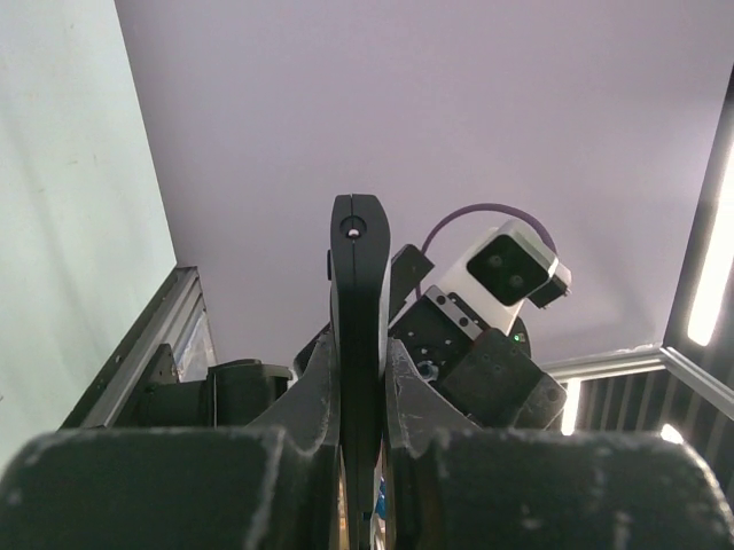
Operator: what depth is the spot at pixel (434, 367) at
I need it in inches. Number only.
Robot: 11.1
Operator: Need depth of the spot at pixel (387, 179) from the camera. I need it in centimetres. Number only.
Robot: 71.9
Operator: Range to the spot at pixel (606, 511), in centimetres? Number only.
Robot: 3.4
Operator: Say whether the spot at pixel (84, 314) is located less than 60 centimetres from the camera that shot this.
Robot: Yes
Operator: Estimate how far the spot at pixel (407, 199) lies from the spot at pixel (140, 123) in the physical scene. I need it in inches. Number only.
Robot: 15.7
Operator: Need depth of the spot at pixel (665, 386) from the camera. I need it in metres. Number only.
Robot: 2.444
